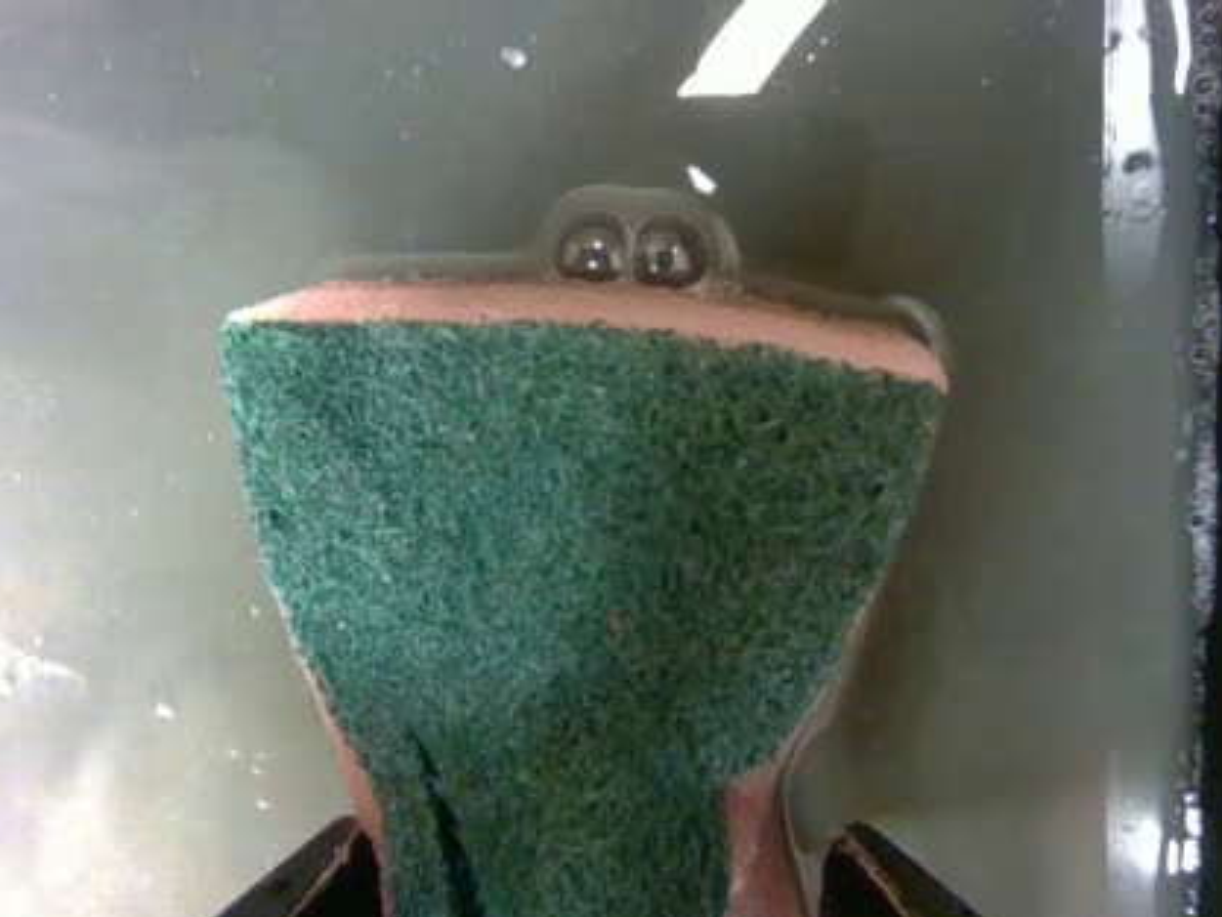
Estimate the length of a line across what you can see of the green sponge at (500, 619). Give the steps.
Physical size ≈ 4.5 cm
Edges: (285, 619), (863, 619)
Apparent size = 863 - 285 = 578 px
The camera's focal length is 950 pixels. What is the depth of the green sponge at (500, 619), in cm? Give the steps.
Distance = focal length × physical size / apparent size = 950 × 4.5 / 578 = 7.4 cm
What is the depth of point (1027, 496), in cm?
9.2
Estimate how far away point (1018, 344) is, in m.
0.09
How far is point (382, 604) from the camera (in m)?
0.07
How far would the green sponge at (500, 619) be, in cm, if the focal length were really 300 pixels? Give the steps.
Distance = focal length × physical size / apparent size = 300 × 4.5 / 578 = 2.3 cm
